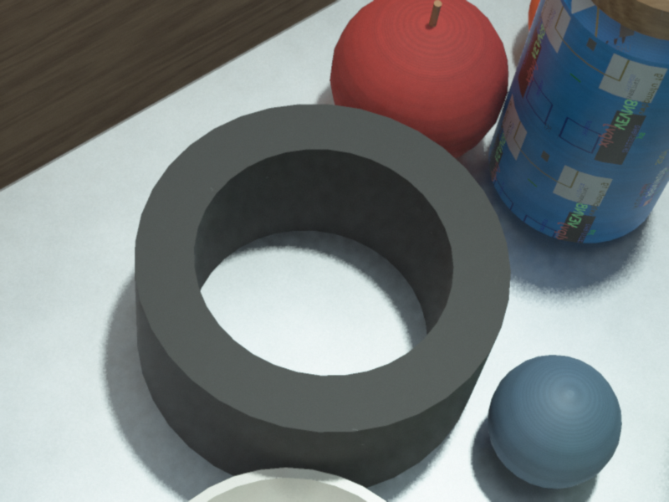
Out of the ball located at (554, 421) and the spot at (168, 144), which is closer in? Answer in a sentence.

Pretty sure it's the ball located at (554, 421).

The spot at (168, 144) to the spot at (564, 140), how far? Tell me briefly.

Best guess: 0.137 m.

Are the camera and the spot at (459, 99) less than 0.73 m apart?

Yes.

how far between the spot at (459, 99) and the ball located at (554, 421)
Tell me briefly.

Somewhere around 0.109 m.

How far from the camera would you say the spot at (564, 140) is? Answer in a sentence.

It's 0.430 m away.

